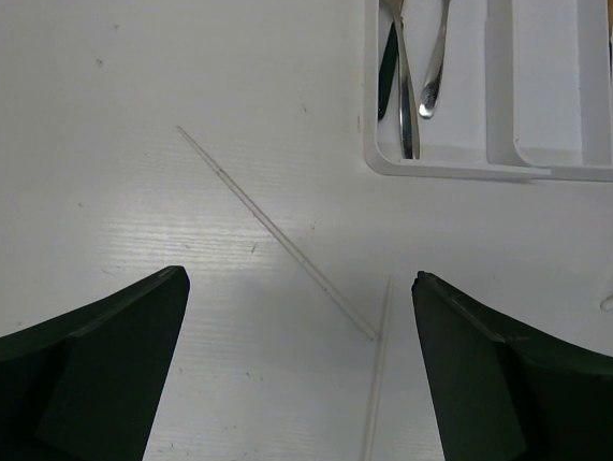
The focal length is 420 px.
Q1. how much further is the spot at x=150, y=346 than the spot at x=572, y=425 from the cam
A1. approx. 6.3 centimeters

Q2. How far from the spot at x=100, y=190 is the spot at x=572, y=425?
A2. approx. 34.8 centimeters

Q3. How far from the camera would you say the spot at x=58, y=384 is?
A3. approx. 7.8 centimeters

Q4. Compute the depth of the spot at x=251, y=454 in camera coordinates.
A4. approx. 32.8 centimeters

Q5. Let me know the depth of the spot at x=100, y=190.
A5. approx. 33.6 centimeters

